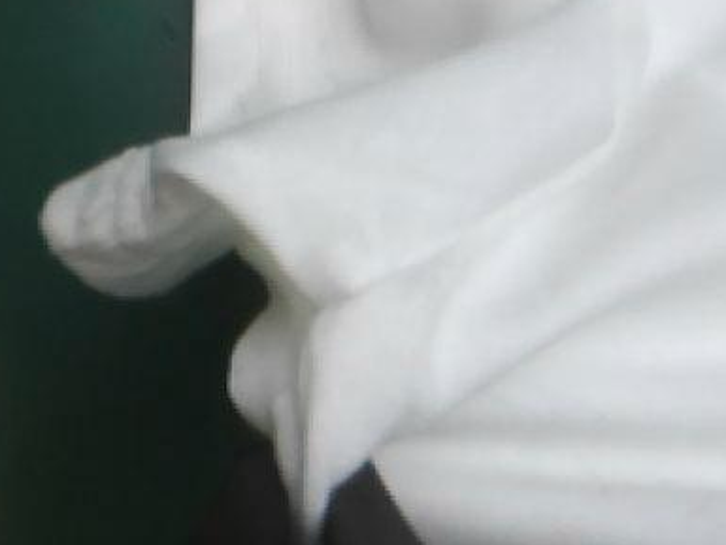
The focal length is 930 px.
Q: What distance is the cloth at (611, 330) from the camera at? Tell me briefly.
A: The cloth at (611, 330) sits about 18.6 centimeters away.
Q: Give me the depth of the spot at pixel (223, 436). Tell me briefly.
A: Roughly 21.4 centimeters.
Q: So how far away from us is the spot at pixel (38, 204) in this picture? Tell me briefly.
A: That's 21.0 centimeters.
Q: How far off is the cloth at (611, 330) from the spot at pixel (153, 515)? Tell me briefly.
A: About 10.9 centimeters apart.
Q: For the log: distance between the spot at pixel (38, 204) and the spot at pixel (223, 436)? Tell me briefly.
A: Roughly 6.8 centimeters in a straight line.
